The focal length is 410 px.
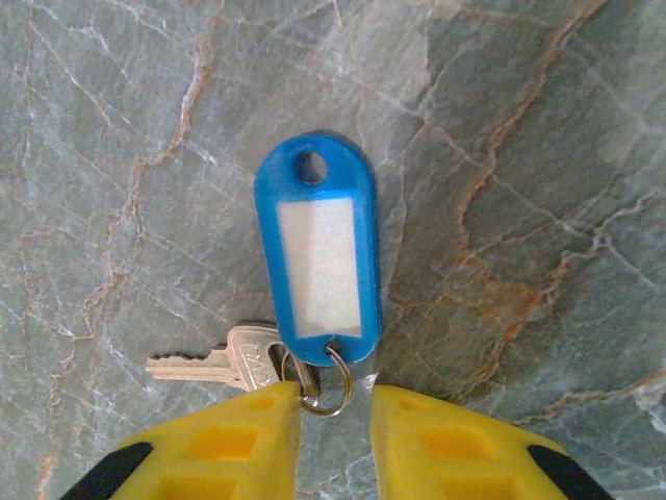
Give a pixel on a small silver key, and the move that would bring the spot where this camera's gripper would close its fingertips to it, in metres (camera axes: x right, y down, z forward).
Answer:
[208, 365], offset (-0.034, -0.005, 0.012)

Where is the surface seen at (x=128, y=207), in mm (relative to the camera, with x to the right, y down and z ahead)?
(-49, -9, 95)

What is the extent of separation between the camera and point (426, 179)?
68 mm

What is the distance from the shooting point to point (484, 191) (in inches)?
2.59

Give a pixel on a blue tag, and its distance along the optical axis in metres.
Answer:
(317, 250), 0.078 metres

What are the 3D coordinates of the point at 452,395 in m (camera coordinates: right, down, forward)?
(0.024, 0.030, 0.083)

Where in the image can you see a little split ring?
[340, 391]

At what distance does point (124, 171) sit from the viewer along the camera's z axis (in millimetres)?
91

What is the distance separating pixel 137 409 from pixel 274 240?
3.38 inches

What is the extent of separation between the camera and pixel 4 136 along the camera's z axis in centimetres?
10.1

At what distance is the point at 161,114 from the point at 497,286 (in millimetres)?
73

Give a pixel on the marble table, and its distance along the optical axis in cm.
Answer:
[520, 156], 6.2 cm

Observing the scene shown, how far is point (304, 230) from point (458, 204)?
0.093ft

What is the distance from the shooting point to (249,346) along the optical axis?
96mm

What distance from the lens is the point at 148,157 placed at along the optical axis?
8.7 centimetres

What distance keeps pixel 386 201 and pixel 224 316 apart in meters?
0.050

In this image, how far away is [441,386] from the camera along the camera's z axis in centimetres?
8.3

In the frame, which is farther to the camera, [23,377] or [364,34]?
[23,377]

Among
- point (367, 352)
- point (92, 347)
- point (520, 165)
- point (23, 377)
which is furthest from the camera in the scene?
point (23, 377)

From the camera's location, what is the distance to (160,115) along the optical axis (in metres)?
0.082
